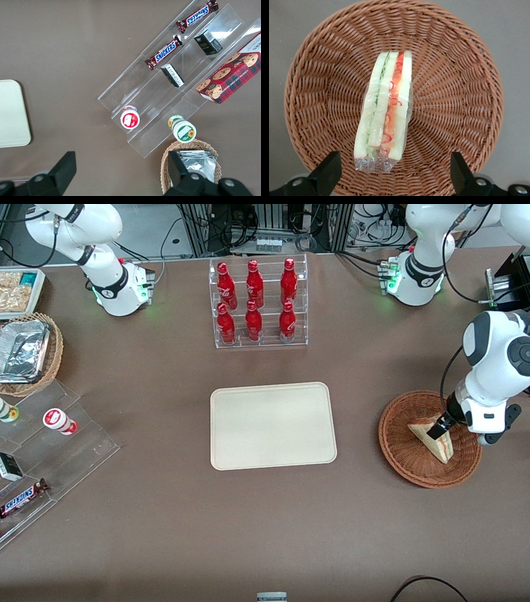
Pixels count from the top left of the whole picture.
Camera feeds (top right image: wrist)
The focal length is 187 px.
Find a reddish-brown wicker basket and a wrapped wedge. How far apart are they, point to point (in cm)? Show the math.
Reddish-brown wicker basket: at (319, 73), depth ≈ 26.5 cm
Wrapped wedge: at (385, 109), depth ≈ 20.3 cm
Gap in the image plane ≈ 11.3 cm
Depth gap = 26.5 - 20.3 = 6.2 cm
Straight-line distance = √(gap in the image plane² + depth gap²) = √(11.3² + 6.2²) = 12.9 cm
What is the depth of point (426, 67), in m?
0.28
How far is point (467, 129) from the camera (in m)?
0.29
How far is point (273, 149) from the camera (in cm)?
31.0
